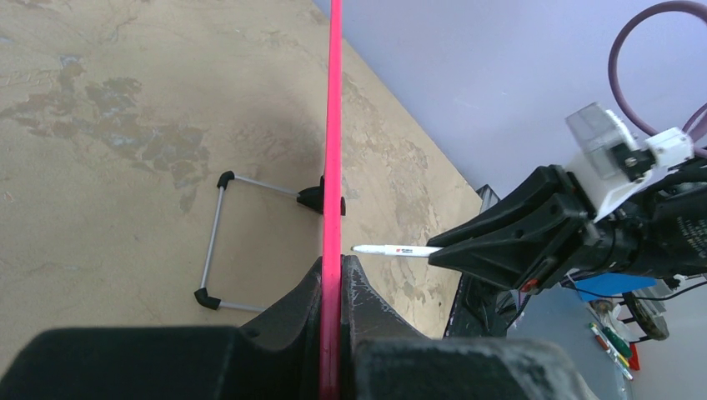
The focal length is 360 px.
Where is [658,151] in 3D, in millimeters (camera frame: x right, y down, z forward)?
(189, -33, 223)

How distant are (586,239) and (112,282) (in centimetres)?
37.4

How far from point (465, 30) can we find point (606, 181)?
23.61 inches

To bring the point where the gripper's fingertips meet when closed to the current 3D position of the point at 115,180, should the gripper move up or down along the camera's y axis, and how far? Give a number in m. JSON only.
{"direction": "up", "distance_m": 0.047}

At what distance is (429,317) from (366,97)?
1.439ft

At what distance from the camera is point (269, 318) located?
82 millimetres

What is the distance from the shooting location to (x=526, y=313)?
703 millimetres

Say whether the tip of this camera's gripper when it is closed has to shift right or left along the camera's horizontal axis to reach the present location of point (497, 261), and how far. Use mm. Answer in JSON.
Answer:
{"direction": "right", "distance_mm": 128}

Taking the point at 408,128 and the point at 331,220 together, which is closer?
the point at 331,220

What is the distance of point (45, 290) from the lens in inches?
10.46

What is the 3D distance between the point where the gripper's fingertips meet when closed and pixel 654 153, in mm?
217

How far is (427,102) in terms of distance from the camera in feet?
2.771

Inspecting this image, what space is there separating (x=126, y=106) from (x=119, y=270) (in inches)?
7.22

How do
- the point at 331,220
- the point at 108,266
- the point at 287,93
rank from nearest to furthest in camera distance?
the point at 331,220, the point at 108,266, the point at 287,93

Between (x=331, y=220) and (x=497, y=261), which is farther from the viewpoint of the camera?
(x=497, y=261)

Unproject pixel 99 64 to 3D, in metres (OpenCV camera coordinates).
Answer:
(-0.280, -0.150, 0.382)

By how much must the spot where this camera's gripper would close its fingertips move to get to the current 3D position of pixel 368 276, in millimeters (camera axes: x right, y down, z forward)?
(22, 74, 343)

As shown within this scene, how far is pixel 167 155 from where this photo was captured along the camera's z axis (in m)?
0.383

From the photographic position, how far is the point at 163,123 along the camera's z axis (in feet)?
1.303

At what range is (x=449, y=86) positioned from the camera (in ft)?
2.641

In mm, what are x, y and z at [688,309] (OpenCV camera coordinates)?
(818, 263, 880)

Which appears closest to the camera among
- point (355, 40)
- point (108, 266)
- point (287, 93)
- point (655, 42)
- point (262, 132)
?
point (108, 266)

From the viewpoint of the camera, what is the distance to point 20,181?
28.8cm

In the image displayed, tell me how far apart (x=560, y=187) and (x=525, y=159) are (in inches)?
23.14

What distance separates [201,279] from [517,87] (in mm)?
709

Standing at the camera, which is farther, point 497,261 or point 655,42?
point 655,42

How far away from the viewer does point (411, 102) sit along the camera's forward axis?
33.96 inches
